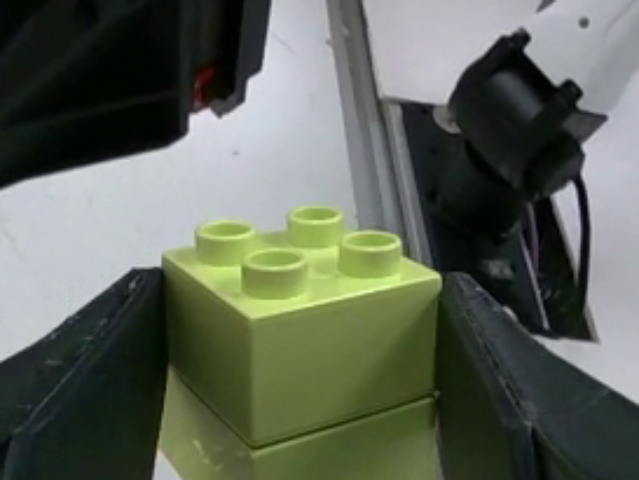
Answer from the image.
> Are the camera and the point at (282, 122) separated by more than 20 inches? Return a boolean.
true
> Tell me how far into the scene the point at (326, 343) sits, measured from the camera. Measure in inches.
4.9 inches
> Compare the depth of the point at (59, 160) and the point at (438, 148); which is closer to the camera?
the point at (59, 160)
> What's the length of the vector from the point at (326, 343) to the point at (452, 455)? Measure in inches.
0.9 inches
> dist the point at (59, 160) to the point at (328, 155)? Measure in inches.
15.9 inches
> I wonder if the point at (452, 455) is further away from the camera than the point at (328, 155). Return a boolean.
false
